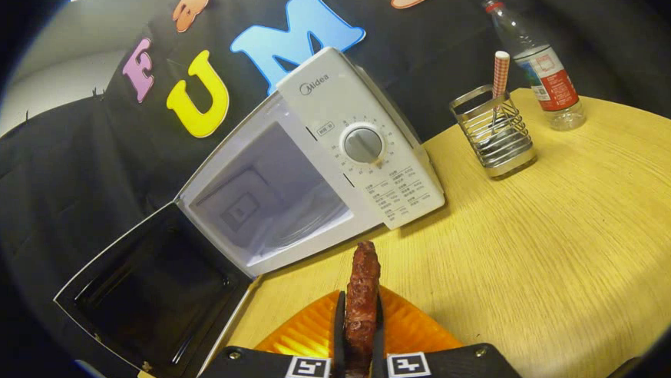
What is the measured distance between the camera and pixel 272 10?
22.64 inches

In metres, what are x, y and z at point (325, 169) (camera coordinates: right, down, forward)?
(-0.012, -0.025, 0.283)

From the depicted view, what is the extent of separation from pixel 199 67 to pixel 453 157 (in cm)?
88.9

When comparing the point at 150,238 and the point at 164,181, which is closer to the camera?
the point at 150,238

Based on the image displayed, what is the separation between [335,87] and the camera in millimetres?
227

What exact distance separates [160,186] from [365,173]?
1.066m

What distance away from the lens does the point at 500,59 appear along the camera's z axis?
15.8cm

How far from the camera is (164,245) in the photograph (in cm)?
33.2

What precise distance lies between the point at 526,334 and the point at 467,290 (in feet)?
0.218

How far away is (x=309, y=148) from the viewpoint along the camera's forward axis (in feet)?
0.886

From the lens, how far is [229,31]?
63.4cm

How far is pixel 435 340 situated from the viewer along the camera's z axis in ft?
0.260

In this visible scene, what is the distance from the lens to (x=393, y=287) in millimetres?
215

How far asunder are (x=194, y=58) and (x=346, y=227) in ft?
2.964

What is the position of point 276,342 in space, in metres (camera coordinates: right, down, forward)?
(-0.027, 0.072, 0.084)

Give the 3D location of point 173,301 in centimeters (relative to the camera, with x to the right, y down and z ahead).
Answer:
(-25.1, 19.1, 28.4)

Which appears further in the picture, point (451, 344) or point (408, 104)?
point (408, 104)

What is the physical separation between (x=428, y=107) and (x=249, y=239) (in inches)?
21.87

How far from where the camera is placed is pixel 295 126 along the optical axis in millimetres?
261

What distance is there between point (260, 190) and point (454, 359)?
0.552 meters

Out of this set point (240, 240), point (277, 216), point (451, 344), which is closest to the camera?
point (451, 344)

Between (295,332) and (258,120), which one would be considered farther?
(258,120)

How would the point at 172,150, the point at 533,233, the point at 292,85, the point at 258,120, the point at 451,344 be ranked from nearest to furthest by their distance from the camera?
the point at 451,344
the point at 533,233
the point at 292,85
the point at 258,120
the point at 172,150
